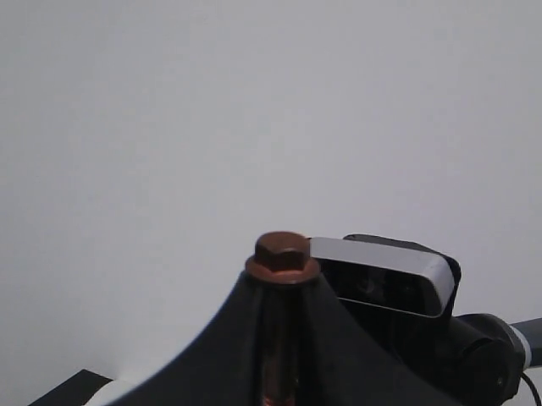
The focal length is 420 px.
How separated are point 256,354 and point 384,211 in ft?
1.812

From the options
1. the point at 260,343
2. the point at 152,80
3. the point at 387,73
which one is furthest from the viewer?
the point at 152,80

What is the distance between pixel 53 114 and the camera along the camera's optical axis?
0.719 m

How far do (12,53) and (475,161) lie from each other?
752mm

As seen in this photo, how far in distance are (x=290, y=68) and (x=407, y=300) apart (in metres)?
0.472

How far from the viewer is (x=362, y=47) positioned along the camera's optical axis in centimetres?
58.9

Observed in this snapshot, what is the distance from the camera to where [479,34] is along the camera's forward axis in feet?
1.810

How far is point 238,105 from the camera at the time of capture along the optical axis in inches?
25.33

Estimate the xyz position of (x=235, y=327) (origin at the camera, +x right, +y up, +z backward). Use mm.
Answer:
(-7, -29, -85)

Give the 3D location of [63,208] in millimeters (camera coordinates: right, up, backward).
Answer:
(-374, -43, -760)

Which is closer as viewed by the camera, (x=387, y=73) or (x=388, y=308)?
(x=388, y=308)

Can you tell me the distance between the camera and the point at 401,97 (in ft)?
1.931

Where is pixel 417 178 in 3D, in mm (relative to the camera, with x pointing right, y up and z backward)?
(209, 10, -603)

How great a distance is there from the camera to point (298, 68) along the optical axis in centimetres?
61.3

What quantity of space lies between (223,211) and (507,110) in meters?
0.435

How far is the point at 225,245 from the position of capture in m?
0.696

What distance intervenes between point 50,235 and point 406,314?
741 millimetres

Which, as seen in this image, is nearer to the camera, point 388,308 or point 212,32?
point 388,308

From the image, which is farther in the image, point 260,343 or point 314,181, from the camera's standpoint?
point 314,181

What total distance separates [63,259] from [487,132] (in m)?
0.741

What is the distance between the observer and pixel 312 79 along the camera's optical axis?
2.007 ft

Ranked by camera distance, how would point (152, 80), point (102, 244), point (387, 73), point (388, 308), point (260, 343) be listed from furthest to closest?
point (102, 244) > point (152, 80) > point (387, 73) > point (388, 308) > point (260, 343)

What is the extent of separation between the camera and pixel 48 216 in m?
0.770
